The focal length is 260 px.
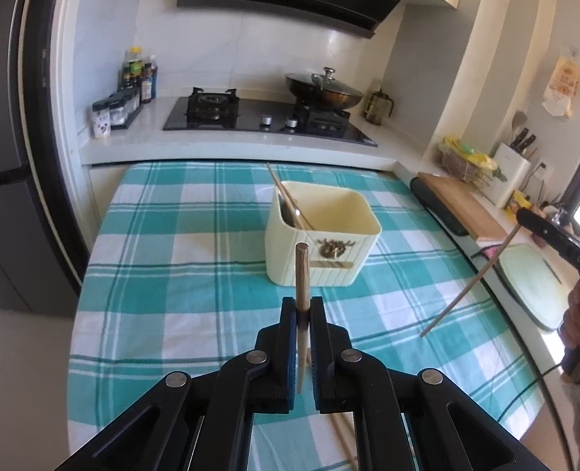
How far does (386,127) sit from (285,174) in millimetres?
799

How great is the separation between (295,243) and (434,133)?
920 millimetres

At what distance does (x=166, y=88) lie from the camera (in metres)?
0.95

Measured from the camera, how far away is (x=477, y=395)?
1.006ft

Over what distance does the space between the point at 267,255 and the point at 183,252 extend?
0.15 metres

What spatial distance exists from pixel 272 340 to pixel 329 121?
99.0 cm

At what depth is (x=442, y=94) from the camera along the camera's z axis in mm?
829

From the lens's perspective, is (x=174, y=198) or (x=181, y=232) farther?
(x=174, y=198)

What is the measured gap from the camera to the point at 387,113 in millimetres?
1158

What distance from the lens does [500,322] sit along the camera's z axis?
0.44 metres

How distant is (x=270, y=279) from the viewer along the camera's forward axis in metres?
0.43

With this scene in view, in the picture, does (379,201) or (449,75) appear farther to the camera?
(449,75)

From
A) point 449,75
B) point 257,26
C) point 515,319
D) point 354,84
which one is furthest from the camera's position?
point 354,84

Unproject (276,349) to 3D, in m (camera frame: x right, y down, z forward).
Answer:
(-0.005, 0.037, 0.079)

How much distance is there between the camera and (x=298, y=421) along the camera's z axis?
268mm

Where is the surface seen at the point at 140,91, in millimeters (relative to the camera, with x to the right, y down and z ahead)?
(-615, -586, 818)

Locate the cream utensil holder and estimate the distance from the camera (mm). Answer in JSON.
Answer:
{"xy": [323, 234], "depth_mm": 354}

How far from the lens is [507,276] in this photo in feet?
1.50

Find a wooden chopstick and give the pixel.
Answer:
(301, 272)

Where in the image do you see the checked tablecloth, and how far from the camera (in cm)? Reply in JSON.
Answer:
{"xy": [167, 263], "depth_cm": 41.0}
